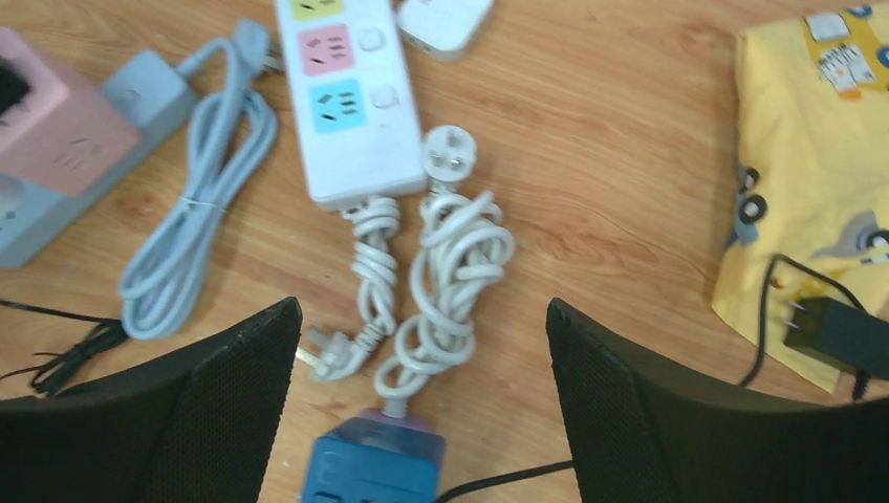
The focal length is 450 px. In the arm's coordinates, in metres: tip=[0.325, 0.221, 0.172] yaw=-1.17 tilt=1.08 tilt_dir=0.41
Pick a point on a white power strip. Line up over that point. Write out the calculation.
White power strip: at (360, 131)
Where the gripper would land: (432, 324)
Offset right in the image ~ -0.048 m
Offset up in the image ~ 0.122 m
Image right, in the arm's axes = (cos(yaw), sin(yaw)) = (cos(-1.17), sin(-1.17)) = (0.390, -0.921)
Image up, in the arm's axes = (-sin(yaw), cos(yaw)) = (0.921, 0.390)
Move = offset right * image right + offset up * image up = -0.048 * (0.390, -0.921) + 0.122 * (0.921, 0.390) = (0.094, 0.092) m
Target = tip + move = (0.325, 0.221) + (0.094, 0.092) = (0.419, 0.313) m
Length of the move = sqrt(0.094**2 + 0.092**2) = 0.132 m
Lined up before the move (within 0.02 m)? 0.132 >= 0.02, so no
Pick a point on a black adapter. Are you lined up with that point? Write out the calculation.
Black adapter: at (835, 332)
Where the gripper would land: (432, 324)
Offset right in the image ~ 0.243 m
Offset up in the image ~ -0.004 m
Image right, in the arm's axes = (cos(yaw), sin(yaw)) = (cos(-1.17), sin(-1.17)) = (0.390, -0.921)
Image up, in the arm's axes = (-sin(yaw), cos(yaw)) = (0.921, 0.390)
Move = offset right * image right + offset up * image up = 0.243 * (0.390, -0.921) + (-0.004) * (0.921, 0.390) = (0.091, -0.225) m
Target = tip + move = (0.325, 0.221) + (0.091, -0.225) = (0.416, -0.004) m
Length of the move = sqrt(0.091**2 + (-0.225)**2) = 0.243 m
Lined up (within 0.02 m)? 0.243 >= 0.02, so no
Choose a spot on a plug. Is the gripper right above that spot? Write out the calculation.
Plug: at (439, 23)
Where the gripper would land: (432, 324)
Offset right in the image ~ 0.003 m
Offset up in the image ~ 0.210 m
Image right, in the arm's axes = (cos(yaw), sin(yaw)) = (cos(-1.17), sin(-1.17)) = (0.390, -0.921)
Image up, in the arm's axes = (-sin(yaw), cos(yaw)) = (0.921, 0.390)
Move = offset right * image right + offset up * image up = 0.003 * (0.390, -0.921) + 0.210 * (0.921, 0.390) = (0.195, 0.079) m
Target = tip + move = (0.325, 0.221) + (0.195, 0.079) = (0.520, 0.300) m
Length of the move = sqrt(0.195**2 + 0.079**2) = 0.210 m
Lined up (within 0.02 m)? 0.210 >= 0.02, so no
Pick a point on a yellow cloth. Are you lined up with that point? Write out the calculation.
Yellow cloth: at (812, 58)
Where the gripper would land: (432, 324)
Offset right in the image ~ 0.243 m
Offset up in the image ~ 0.169 m
Image right, in the arm's axes = (cos(yaw), sin(yaw)) = (cos(-1.17), sin(-1.17)) = (0.390, -0.921)
Image up, in the arm's axes = (-sin(yaw), cos(yaw)) = (0.921, 0.390)
Move = offset right * image right + offset up * image up = 0.243 * (0.390, -0.921) + 0.169 * (0.921, 0.390) = (0.250, -0.158) m
Target = tip + move = (0.325, 0.221) + (0.250, -0.158) = (0.575, 0.063) m
Length of the move = sqrt(0.250**2 + (-0.158)**2) = 0.296 m
Lined up (within 0.02 m)? 0.296 >= 0.02, so no
